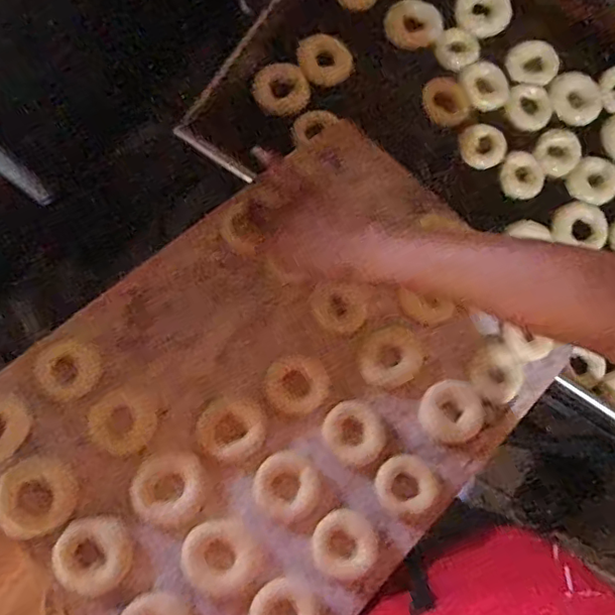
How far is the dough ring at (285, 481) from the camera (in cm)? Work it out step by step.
Endpoints: (286, 450), (286, 523)
Real size ≈ 7.6 cm
Size in the image = 523 − 450 = 73 px
Focal length ≈ 580 px
Depth = focal length × real size / size in the image = 580 × 7.6 / 73 = 60.4 cm
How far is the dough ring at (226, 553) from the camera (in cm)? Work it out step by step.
Endpoints: (180, 558), (261, 558)
Real size ≈ 8.0 cm
Size in the image = 261 − 180 = 81 px
Depth = focal length × real size / size in the image = 580 × 8.0 / 81 = 57.3 cm
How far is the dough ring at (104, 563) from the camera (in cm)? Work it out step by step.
Endpoints: (91, 517), (91, 597)
Real size ≈ 7.7 cm
Size in the image = 597 − 517 = 80 px
Depth = focal length × real size / size in the image = 580 × 7.7 / 80 = 55.8 cm
